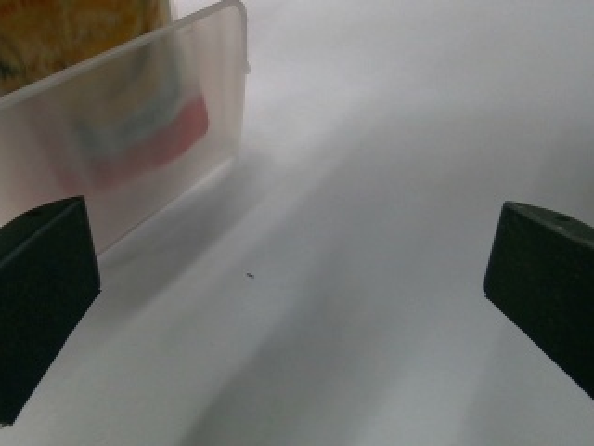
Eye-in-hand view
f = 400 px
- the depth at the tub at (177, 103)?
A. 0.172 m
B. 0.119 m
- A
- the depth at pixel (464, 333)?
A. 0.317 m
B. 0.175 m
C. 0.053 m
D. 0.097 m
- B
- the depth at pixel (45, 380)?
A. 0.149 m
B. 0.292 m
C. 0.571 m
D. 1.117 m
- A
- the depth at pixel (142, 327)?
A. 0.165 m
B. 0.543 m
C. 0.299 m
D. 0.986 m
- A
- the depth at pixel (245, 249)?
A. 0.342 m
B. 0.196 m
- B
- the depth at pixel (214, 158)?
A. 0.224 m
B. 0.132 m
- A
